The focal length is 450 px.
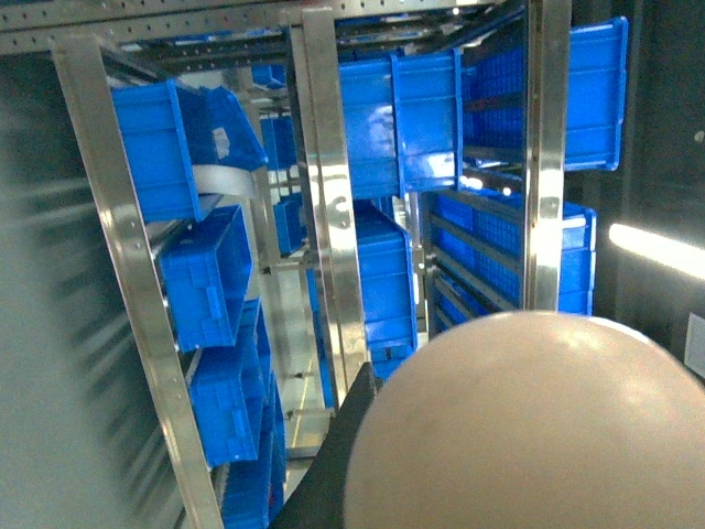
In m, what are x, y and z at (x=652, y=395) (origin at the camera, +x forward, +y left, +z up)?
(0.066, -0.044, -0.018)

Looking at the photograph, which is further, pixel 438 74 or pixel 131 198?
pixel 131 198

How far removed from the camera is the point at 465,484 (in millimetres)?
62

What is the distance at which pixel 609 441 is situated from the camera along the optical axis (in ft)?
0.20

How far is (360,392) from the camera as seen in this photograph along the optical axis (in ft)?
0.31

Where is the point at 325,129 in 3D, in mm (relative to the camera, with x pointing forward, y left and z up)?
(1094, 90, 355)

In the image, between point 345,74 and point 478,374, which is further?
point 345,74

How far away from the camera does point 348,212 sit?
1128mm

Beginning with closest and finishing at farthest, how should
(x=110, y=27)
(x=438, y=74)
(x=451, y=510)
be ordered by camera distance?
(x=451, y=510)
(x=438, y=74)
(x=110, y=27)

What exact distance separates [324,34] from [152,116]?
0.47 m

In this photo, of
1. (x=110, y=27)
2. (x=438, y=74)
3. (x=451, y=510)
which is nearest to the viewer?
(x=451, y=510)

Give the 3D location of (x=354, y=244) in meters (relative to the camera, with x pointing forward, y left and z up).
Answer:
(1.181, 0.021, 0.077)

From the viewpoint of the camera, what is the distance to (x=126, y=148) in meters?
1.12

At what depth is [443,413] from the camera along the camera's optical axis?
7.0cm

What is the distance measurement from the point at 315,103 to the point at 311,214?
280 millimetres

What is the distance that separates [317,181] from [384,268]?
308 millimetres

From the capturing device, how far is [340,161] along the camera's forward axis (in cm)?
111.6

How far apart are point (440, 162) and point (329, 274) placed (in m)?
0.42

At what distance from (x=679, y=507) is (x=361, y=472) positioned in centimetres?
4.5

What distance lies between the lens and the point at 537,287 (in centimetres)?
103.2

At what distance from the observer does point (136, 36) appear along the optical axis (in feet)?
3.63

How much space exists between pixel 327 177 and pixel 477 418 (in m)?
1.10

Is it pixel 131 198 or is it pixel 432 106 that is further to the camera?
pixel 131 198
